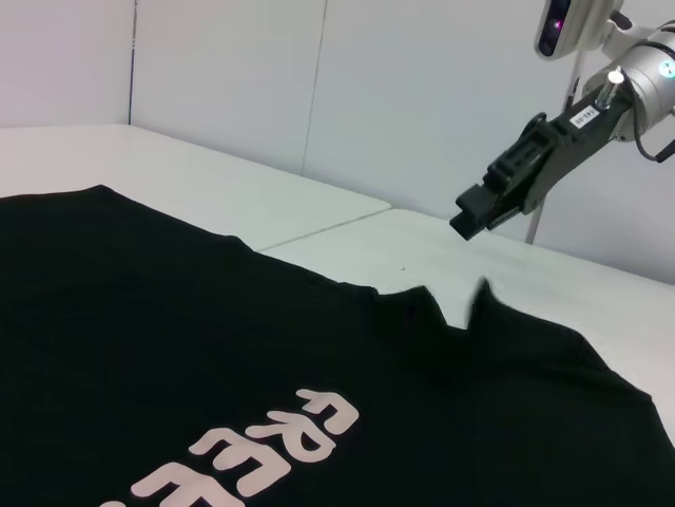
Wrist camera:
Is the spot at pixel (339, 312) more in the foreground than the spot at pixel (300, 461)?
Answer: No.
distance camera the spot at pixel (448, 462)
Give it in cm.
Answer: 37.6 centimeters.
How far are the spot at pixel (605, 345) and the spot at pixel (339, 312) from each other (cm)?
Answer: 24.5 centimeters.
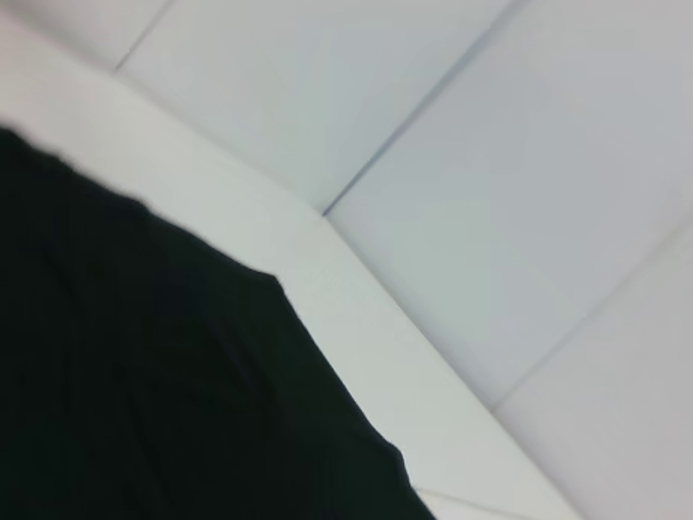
Is the spot at pixel (124, 131) more in the foreground than the spot at pixel (421, 310)?
Answer: Yes.
distance camera the spot at pixel (663, 119)
Give it in cm.
Answer: 101.7 centimeters.
How far are the spot at pixel (663, 119) and the spot at pixel (272, 181) from each other (cm)?
Answer: 45.7 centimeters.
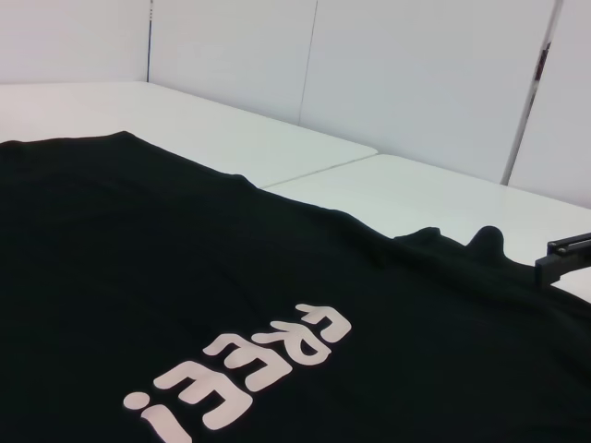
Is the spot at pixel (494, 427) more in the foreground than the spot at pixel (67, 53)?
Answer: Yes.
distance camera the spot at pixel (182, 31)
Give it in cm.
Answer: 111.5 centimeters.
How far are the spot at pixel (272, 110) and the spot at pixel (67, 53) from each other (cm)?
Answer: 38.3 centimeters.
